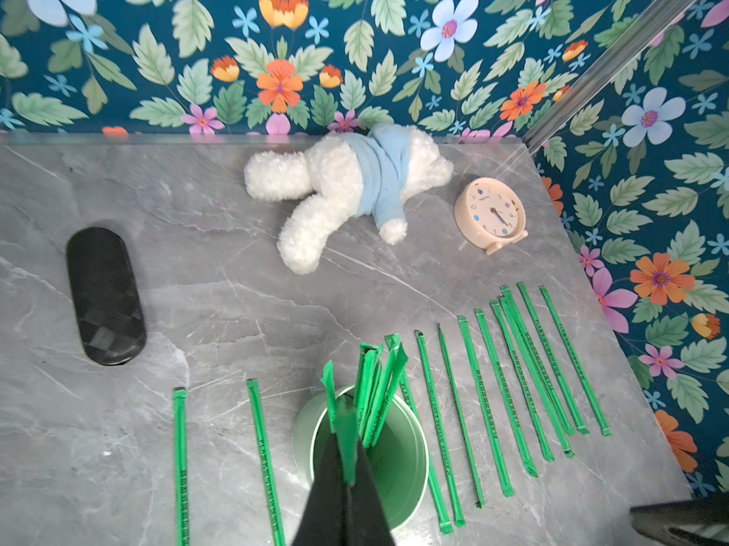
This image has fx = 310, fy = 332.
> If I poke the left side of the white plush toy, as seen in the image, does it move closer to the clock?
Yes.
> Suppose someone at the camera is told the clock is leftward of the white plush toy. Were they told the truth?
No.
